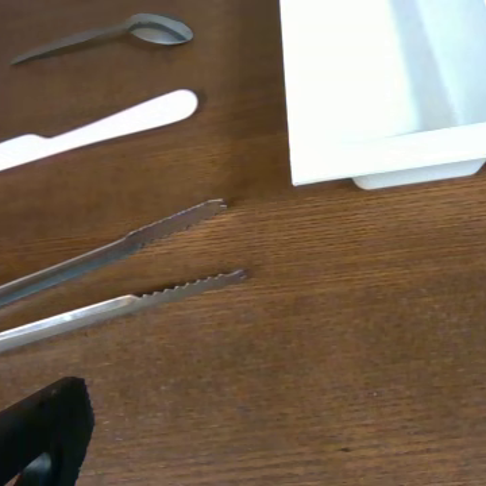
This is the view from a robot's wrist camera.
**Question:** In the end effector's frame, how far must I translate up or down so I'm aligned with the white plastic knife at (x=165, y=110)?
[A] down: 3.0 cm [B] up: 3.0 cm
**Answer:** B

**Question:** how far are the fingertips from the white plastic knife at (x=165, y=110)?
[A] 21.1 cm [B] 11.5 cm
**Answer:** A

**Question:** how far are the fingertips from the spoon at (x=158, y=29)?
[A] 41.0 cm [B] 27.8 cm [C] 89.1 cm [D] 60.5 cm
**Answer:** B

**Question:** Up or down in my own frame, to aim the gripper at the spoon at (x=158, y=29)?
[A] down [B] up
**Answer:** B

